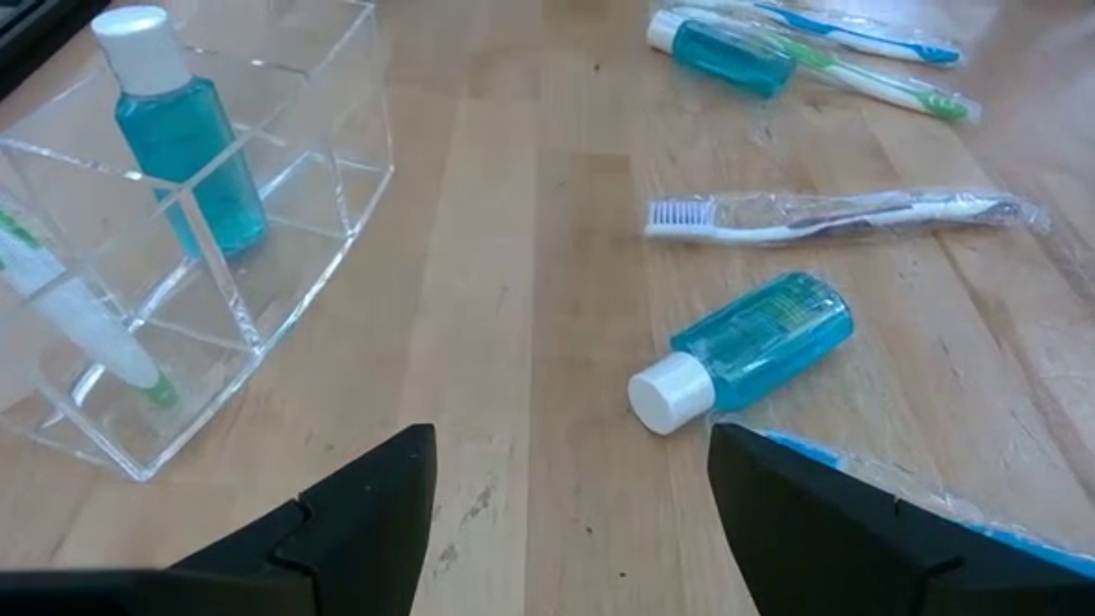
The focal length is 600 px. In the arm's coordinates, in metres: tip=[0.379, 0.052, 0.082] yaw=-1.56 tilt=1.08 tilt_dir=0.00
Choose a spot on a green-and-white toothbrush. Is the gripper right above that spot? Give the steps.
Green-and-white toothbrush: at (37, 278)
Going straight down, the gripper lands at: (545, 602)
Offset right in the picture ≈ -0.147 m
Offset up in the picture ≈ 0.068 m
Picture right, in the arm's axes = (cos(yaw), sin(yaw)) = (cos(-1.56), sin(-1.56)) = (0.011, -1.000)
Picture up, in the arm's axes = (-sin(yaw), cos(yaw)) = (1.000, 0.011)
Move = offset right · picture right + offset up · picture up = -0.147 · (0.011, -1.000) + 0.068 · (1.000, 0.011) = (0.066, 0.148) m
Target = tip + move = (0.379, 0.052) + (0.066, 0.148) = (0.445, 0.200) m
Length of the move = √(0.066² + 0.148²) = 0.162 m
Lined up (within 0.02 m)? 0.162 ≥ 0.02, so no
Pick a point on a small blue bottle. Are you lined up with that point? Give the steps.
Small blue bottle: at (746, 346)
Going straight down, the gripper lands at: (545, 602)
Offset right in the picture ≈ 0.072 m
Offset up in the picture ≈ 0.078 m
Picture right, in the arm's axes = (cos(yaw), sin(yaw)) = (cos(-1.56), sin(-1.56)) = (0.011, -1.000)
Picture up, in the arm's axes = (-sin(yaw), cos(yaw)) = (1.000, 0.011)
Move = offset right · picture right + offset up · picture up = 0.072 · (0.011, -1.000) + 0.078 · (1.000, 0.011) = (0.079, -0.071) m
Target = tip + move = (0.379, 0.052) + (0.079, -0.071) = (0.458, -0.019) m
Length of the move = √(0.079² + (-0.071)²) = 0.106 m
Lined up (within 0.02 m)? 0.106 ≥ 0.02, so no
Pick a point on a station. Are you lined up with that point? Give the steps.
Station: at (159, 278)
Going straight down, the gripper lands at: (545, 602)
Offset right in the picture ≈ -0.158 m
Offset up in the picture ≈ 0.126 m
Picture right, in the arm's axes = (cos(yaw), sin(yaw)) = (cos(-1.56), sin(-1.56)) = (0.011, -1.000)
Picture up, in the arm's axes = (-sin(yaw), cos(yaw)) = (1.000, 0.011)
Move = offset right · picture right + offset up · picture up = -0.158 · (0.011, -1.000) + 0.126 · (1.000, 0.011) = (0.124, 0.159) m
Target = tip + move = (0.379, 0.052) + (0.124, 0.159) = (0.503, 0.211) m
Length of the move = √(0.124² + 0.159²) = 0.202 m
Lined up (within 0.02 m)? 0.202 ≥ 0.02, so no
